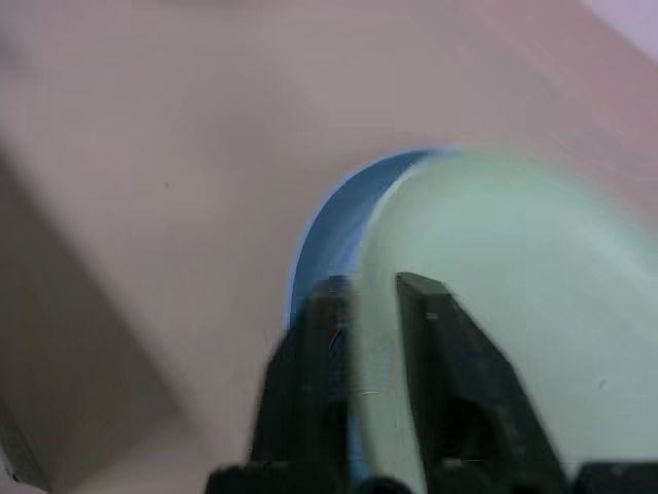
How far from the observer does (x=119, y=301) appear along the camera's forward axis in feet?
0.500

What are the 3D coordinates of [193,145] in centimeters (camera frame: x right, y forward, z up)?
(-6.3, 19.4, 4.9)

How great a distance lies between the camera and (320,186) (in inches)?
8.11

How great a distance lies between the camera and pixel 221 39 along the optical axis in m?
0.238

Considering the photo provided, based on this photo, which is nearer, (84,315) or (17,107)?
(84,315)

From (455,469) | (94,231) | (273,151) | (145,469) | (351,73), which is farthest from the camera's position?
(351,73)

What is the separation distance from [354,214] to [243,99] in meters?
0.093

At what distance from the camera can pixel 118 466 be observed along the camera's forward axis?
12.7cm

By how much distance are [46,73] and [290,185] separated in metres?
0.128

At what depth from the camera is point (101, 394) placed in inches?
5.34

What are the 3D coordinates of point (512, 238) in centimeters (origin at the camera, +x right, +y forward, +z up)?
(8.1, 17.5, 0.4)

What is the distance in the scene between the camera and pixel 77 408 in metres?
0.132

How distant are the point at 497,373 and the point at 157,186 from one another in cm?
15.8

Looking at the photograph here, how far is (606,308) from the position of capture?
177mm

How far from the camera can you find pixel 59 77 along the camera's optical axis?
192 millimetres

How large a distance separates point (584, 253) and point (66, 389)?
0.715 feet

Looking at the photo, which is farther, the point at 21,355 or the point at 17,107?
the point at 17,107

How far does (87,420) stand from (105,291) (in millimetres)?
46

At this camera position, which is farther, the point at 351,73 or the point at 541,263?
the point at 351,73

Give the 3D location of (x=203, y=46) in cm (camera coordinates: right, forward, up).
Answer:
(-7.0, 22.9, 11.5)

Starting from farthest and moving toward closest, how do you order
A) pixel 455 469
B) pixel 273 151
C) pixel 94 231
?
1. pixel 273 151
2. pixel 94 231
3. pixel 455 469

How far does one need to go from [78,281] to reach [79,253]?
11 millimetres

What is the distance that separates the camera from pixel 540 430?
2.40 inches
